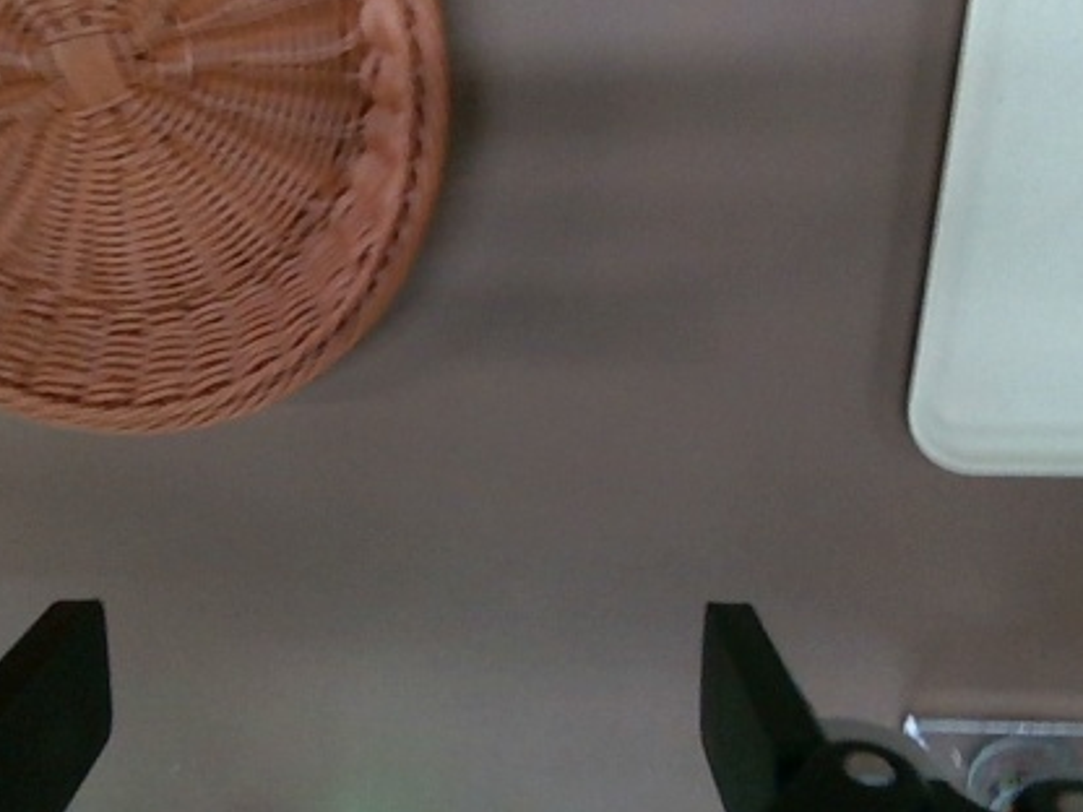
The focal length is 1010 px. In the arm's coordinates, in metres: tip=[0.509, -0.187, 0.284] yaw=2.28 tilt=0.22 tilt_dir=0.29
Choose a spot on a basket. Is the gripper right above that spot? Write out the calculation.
Basket: pixel (68, 42)
Going straight down, the gripper lands at: (513, 178)
Gap right in the image ≈ -0.178 m
Gap up in the image ≈ 0.059 m
Image right, in the arm's axes = (cos(yaw), sin(yaw)) = (cos(2.28), sin(2.28)) = (-0.651, 0.759)
Image up, in the arm's axes = (-sin(yaw), cos(yaw)) = (-0.759, -0.651)
Move = gap right * image right + gap up * image up = -0.178 * (-0.651, 0.759) + 0.059 * (-0.759, -0.651) = (0.071, -0.174) m
Target = tip + move = (0.509, -0.187) + (0.071, -0.174) = (0.580, -0.361) m
Distance to move = sqrt(0.071^2 + (-0.174)^2) = 0.188 m
Lined up (within 0.02 m)? 0.188 >= 0.02, so no
